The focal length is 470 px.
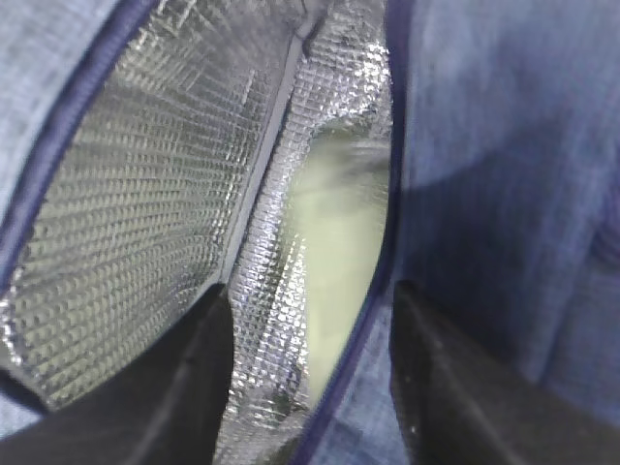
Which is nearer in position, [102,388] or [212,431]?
[102,388]

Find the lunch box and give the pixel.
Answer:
[334, 243]

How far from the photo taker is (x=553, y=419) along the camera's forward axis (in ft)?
0.21

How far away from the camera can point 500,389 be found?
0.07 meters

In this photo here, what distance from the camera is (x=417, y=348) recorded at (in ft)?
0.30

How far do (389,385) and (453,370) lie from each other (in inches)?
1.41

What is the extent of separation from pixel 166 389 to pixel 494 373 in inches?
2.07

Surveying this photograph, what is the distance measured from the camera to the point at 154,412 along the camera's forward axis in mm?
67

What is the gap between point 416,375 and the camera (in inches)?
3.65

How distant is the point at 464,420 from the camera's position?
0.07m

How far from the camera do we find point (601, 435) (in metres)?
0.06

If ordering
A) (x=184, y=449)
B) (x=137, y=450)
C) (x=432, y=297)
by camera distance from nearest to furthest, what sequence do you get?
(x=137, y=450), (x=184, y=449), (x=432, y=297)

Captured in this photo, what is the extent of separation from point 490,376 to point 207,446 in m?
0.06

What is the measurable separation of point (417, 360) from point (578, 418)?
3.1 cm

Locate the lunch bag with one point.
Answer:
[504, 194]

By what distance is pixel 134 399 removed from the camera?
71 mm

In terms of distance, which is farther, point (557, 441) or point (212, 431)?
point (212, 431)

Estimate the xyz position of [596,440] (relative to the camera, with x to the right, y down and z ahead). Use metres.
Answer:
(0.035, 0.028, 0.059)

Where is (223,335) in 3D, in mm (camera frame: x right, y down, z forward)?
(-20, 27, 106)
